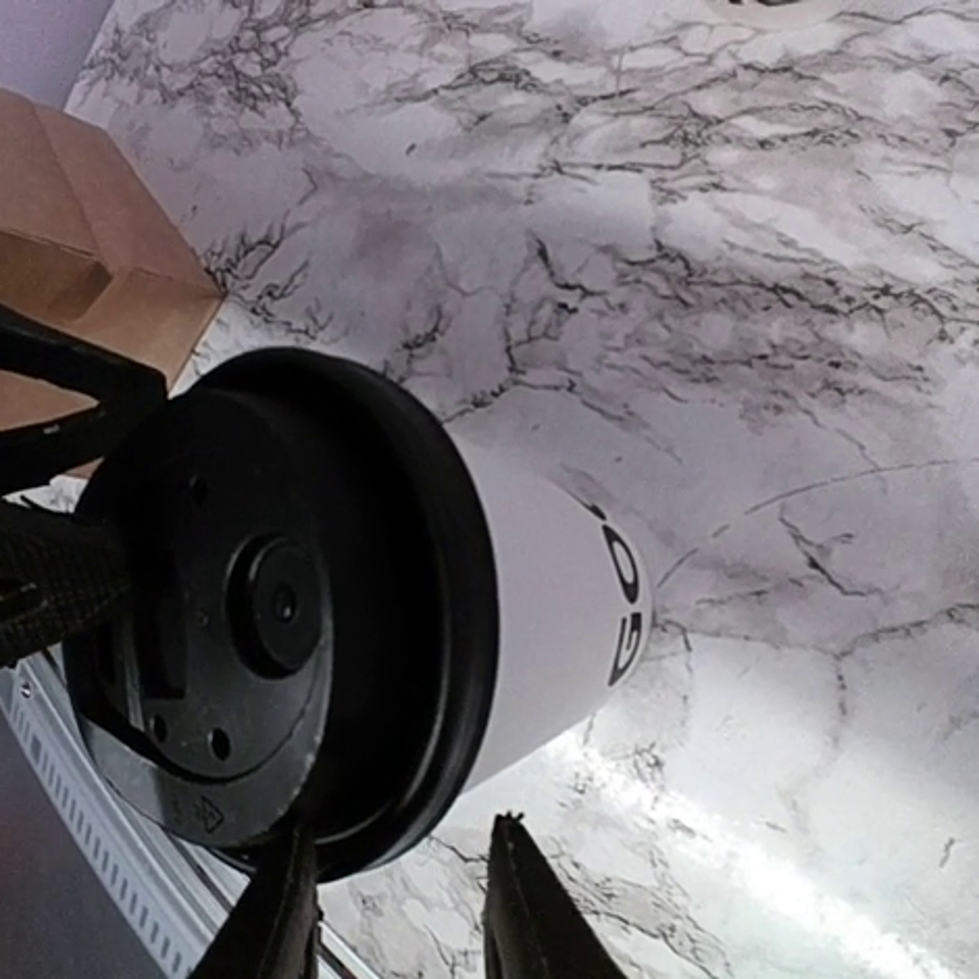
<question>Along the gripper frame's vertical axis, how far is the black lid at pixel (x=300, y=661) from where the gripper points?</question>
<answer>In the tool frame, the vertical correction needed to align with the black lid at pixel (x=300, y=661) is 27 mm up.</answer>
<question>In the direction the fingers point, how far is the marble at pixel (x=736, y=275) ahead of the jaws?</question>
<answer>Along the gripper's pointing direction, the marble at pixel (x=736, y=275) lies ahead of the fingertips by 117 mm.</answer>
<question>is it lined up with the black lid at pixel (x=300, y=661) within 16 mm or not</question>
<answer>nope</answer>
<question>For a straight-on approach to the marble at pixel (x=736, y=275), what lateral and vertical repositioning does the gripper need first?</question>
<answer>To center the marble at pixel (x=736, y=275) on the tool axis, the gripper moves 91 mm right and 65 mm up.</answer>
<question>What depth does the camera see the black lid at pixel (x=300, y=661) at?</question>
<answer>The black lid at pixel (x=300, y=661) sits 92 mm from the camera.</answer>
